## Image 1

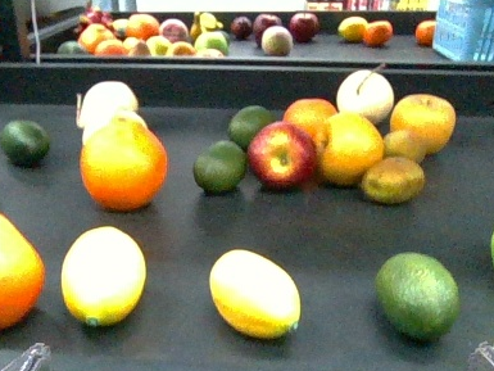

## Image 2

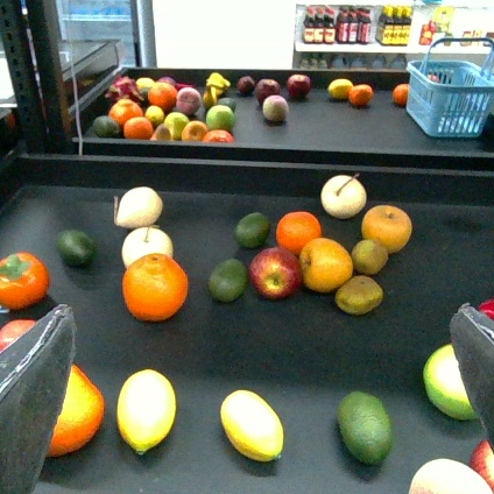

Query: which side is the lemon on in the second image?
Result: Left
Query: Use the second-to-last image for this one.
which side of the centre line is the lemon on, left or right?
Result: Left
